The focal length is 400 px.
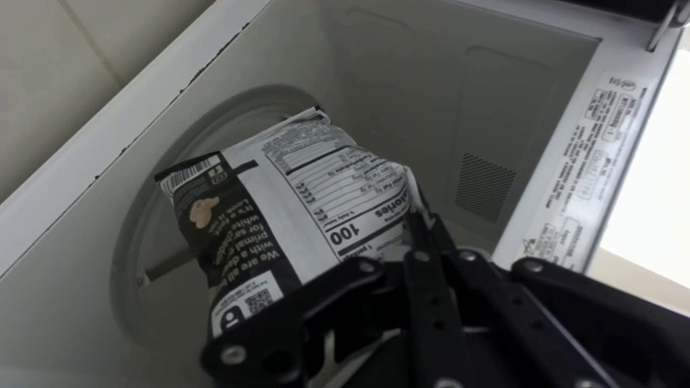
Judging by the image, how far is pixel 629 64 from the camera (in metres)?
0.222

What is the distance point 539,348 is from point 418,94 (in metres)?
0.311

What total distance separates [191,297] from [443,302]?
1.091ft

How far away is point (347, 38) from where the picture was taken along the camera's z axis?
0.355m

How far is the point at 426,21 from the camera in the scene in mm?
294

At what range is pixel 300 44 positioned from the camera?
338 mm

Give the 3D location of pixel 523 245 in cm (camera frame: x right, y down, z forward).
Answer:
(8.1, 2.3, 18.1)

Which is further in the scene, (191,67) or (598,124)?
(191,67)

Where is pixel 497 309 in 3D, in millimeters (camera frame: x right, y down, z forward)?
(36, 27, 94)

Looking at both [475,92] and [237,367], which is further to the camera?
[475,92]

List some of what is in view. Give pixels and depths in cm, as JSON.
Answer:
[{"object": "round turntable", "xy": [130, 231], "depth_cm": 27.2}]

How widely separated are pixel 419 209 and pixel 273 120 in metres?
0.221

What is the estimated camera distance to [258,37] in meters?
0.294

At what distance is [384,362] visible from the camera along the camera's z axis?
0.086 m

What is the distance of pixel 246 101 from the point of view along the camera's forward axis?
1.027 ft

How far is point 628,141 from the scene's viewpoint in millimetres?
200

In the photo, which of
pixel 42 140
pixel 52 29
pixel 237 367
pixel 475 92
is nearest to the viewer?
pixel 237 367

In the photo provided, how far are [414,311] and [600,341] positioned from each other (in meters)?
0.053
